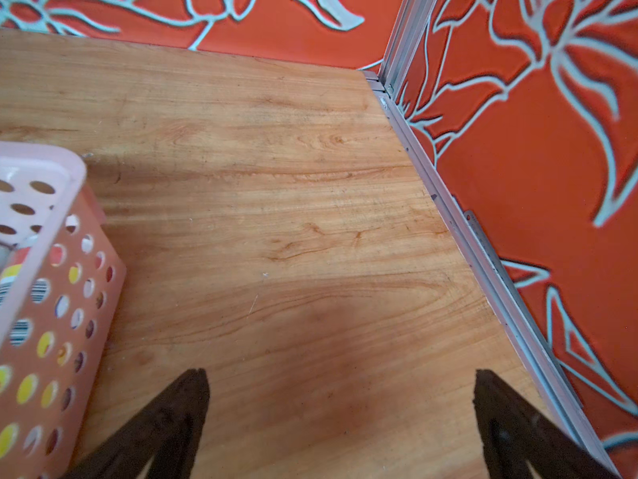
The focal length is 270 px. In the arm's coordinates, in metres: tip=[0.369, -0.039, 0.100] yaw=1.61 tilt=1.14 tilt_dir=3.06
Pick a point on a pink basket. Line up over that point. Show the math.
Pink basket: at (26, 410)
Where the gripper would land: (311, 417)
Gap right in the image: about -0.113 m
Gap up in the image: about -0.006 m (measured in the arm's xy plane; from this camera angle, the point appears above the landing spot)
Image right, in the arm's axes = (cos(yaw), sin(yaw)) = (cos(1.61), sin(1.61)) = (-0.039, 0.999)
Image up, in the arm's axes = (-sin(yaw), cos(yaw)) = (-0.999, -0.039)
Move = gap right * image right + gap up * image up = -0.113 * (-0.039, 0.999) + (-0.006) * (-0.999, -0.039) = (0.010, -0.113) m
Goal = tip + move = (0.369, -0.039) + (0.010, -0.113) = (0.379, -0.152) m
Distance to move = sqrt(0.010^2 + (-0.113)^2) = 0.113 m
Lined up to begin with (within 0.02 m)? 0.113 >= 0.02, so no
